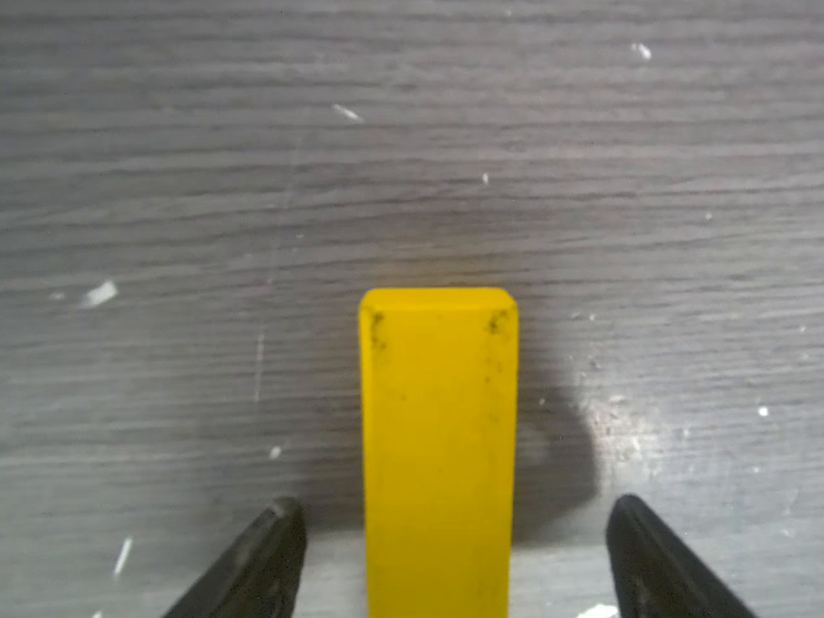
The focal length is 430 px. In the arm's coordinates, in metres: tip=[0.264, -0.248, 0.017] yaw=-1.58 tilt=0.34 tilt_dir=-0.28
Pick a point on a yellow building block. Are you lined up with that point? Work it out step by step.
Yellow building block: pixel (417, 575)
Spot straight below the gripper: (444, 524)
Gap right in the image ≈ -0.006 m
Gap up in the image ≈ 0.000 m
Image right, in the arm's axes = (cos(yaw), sin(yaw)) = (cos(-1.58), sin(-1.58)) = (-0.009, -1.000)
Image up, in the arm's axes = (-sin(yaw), cos(yaw)) = (1.000, -0.009)
Move = gap right · image right + gap up · image up = -0.006 · (-0.009, -1.000) + 0.000 · (1.000, -0.009) = (0.000, 0.006) m
New position = tip + move = (0.264, -0.248) + (0.000, 0.006) = (0.264, -0.242) m
Distance to move = √(0.000² + 0.006²) = 0.006 m
Lined up (within 0.02 m)? 0.006 < 0.02, so yes
